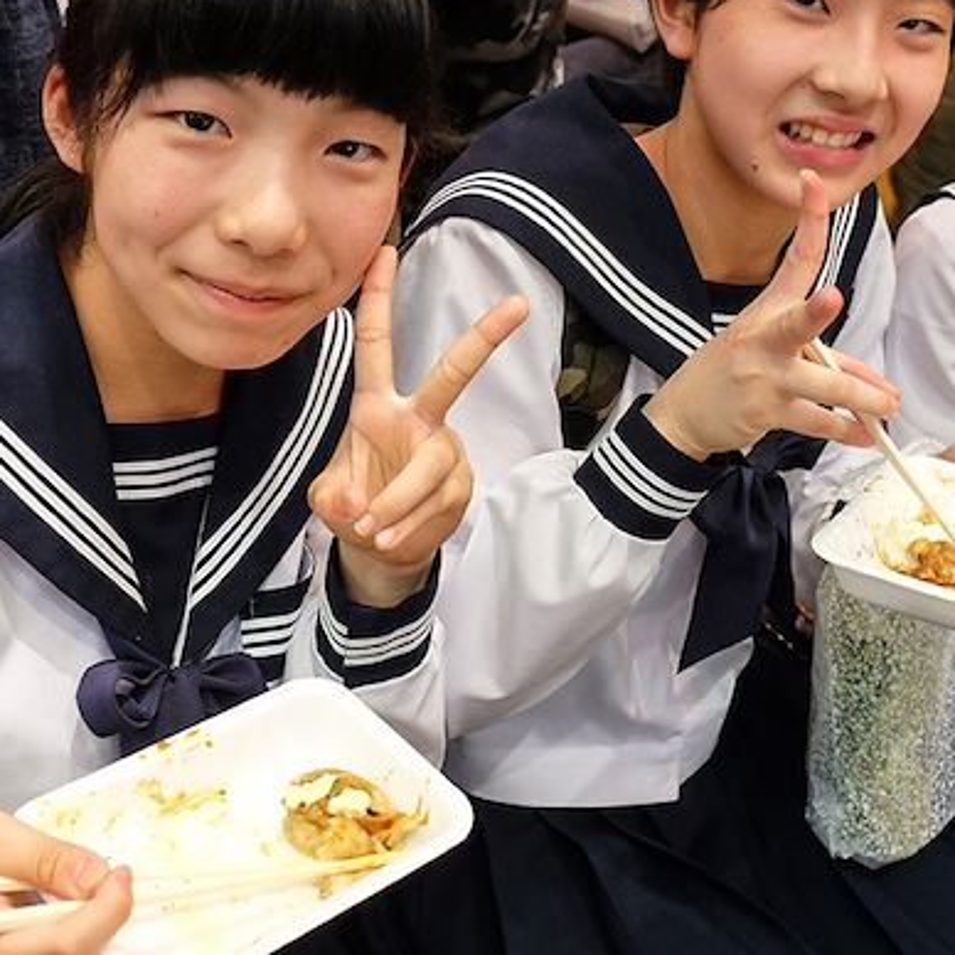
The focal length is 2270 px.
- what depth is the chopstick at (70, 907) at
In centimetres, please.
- Maybe 77.0 centimeters.
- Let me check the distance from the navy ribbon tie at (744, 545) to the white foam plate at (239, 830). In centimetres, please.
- 32.1 centimeters or so.
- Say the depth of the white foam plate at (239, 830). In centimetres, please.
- Maybe 87.3 centimeters.
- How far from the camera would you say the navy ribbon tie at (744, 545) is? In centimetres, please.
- Approximately 109.3 centimeters.
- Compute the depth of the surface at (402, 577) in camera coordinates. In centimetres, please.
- 93.7 centimeters.
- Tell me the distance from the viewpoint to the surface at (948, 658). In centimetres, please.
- About 108.1 centimeters.
